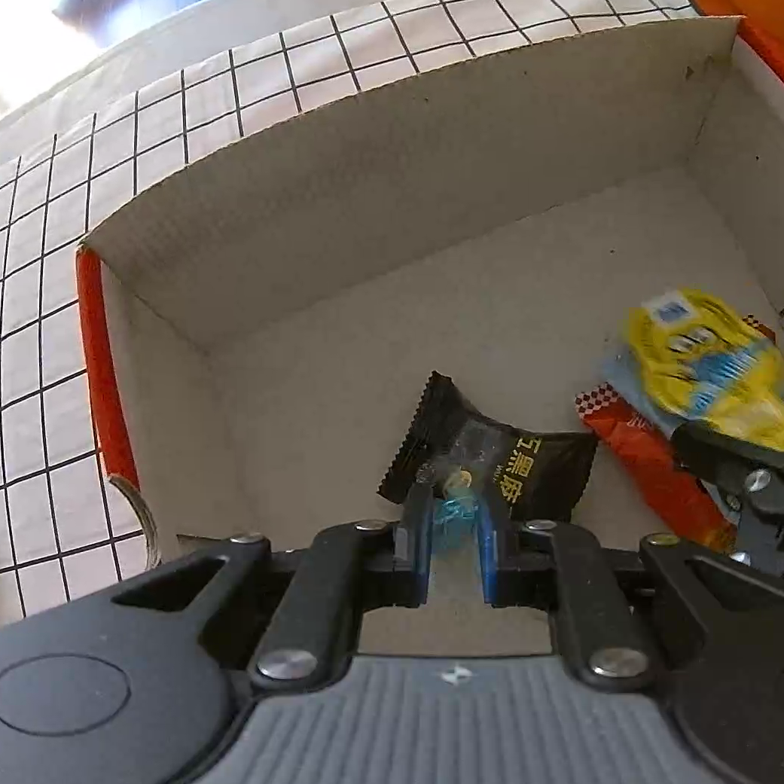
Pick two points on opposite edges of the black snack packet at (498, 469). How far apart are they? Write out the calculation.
Physical size ~ 6.9 cm
Edge pixels: (406, 433), (576, 501)
Size in pixels = sqrt((576 - 406)**2 + (501 - 433)**2) = 183 px
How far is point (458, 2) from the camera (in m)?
0.331
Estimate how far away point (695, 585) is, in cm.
7.5
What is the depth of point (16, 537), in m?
0.223
